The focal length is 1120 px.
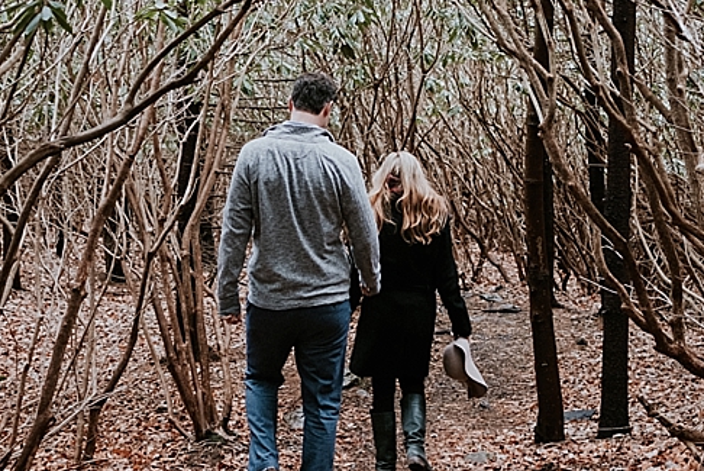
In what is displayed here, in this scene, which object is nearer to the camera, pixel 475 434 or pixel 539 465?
pixel 539 465

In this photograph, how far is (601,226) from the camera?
5.24m

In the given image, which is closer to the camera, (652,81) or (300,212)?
(300,212)

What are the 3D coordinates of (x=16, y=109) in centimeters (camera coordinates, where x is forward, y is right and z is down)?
(543, -163, -61)

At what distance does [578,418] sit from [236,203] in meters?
3.76

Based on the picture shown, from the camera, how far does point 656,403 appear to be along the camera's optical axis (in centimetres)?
817

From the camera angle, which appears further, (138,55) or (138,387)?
(138,387)

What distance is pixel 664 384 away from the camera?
8798 mm

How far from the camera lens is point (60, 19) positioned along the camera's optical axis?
374 cm

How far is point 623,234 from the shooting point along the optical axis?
628cm

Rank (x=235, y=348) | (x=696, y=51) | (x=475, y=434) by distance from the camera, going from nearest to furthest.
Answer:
(x=696, y=51)
(x=475, y=434)
(x=235, y=348)

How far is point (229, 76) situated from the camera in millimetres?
6650

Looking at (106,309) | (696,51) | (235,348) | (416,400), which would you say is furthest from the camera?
(106,309)

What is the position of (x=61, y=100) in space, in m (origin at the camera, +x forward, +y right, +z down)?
(7.17, -1.86, -0.86)

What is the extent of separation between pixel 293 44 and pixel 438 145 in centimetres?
603

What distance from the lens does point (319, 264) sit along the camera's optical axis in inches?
195

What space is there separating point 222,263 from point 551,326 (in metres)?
2.55

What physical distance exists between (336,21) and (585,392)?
3.57m

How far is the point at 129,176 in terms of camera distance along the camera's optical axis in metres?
6.09

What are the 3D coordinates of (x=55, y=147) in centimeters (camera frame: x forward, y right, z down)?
(380, -101, -30)

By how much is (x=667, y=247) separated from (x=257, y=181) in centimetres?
187

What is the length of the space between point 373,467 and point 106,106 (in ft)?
8.61

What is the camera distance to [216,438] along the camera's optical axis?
269 inches
